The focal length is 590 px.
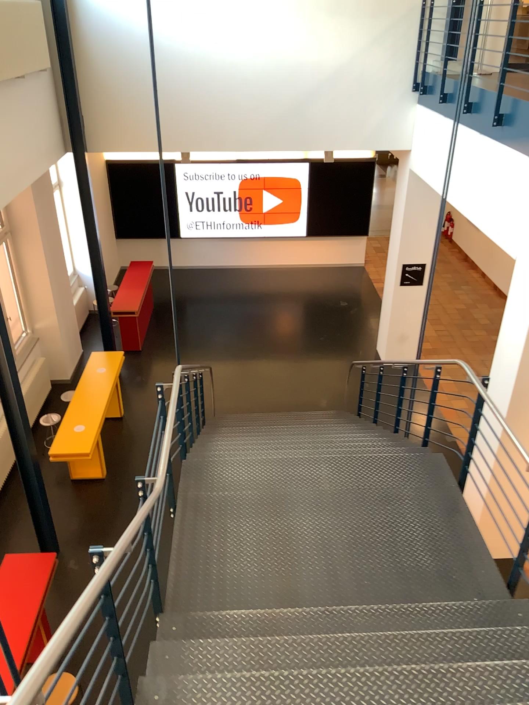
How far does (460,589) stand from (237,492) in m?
1.68

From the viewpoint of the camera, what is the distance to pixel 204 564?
3805 millimetres

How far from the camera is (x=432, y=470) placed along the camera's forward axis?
4.64 metres

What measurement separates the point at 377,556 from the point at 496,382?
1379 mm

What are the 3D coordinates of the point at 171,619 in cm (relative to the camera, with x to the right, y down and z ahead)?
(-51, 152, 324)

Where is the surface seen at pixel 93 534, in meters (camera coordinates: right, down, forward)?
(-0.69, 0.78, 2.40)

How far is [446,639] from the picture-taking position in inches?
120

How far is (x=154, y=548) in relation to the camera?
11.0 ft

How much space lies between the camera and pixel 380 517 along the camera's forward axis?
13.8 feet

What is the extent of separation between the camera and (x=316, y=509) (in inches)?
168

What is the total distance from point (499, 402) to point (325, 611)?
64.7 inches

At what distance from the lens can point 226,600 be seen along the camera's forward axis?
3527 mm

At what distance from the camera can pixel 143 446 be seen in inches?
143

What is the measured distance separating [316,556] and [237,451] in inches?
50.3

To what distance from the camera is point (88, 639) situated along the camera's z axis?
2047mm

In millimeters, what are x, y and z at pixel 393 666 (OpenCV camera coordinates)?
(618, 1523, 2770)
